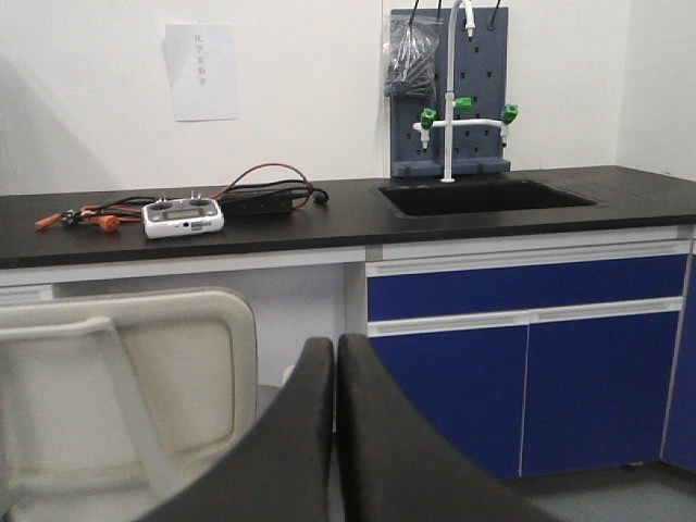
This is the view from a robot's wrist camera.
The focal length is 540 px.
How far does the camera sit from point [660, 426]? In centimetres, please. 140.0 cm.
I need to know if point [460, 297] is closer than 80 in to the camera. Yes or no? Yes.
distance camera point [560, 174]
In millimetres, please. 1802 mm.
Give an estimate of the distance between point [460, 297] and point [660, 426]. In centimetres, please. 68.3 cm.
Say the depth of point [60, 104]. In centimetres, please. 168.7 cm.
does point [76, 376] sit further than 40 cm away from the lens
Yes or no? Yes.
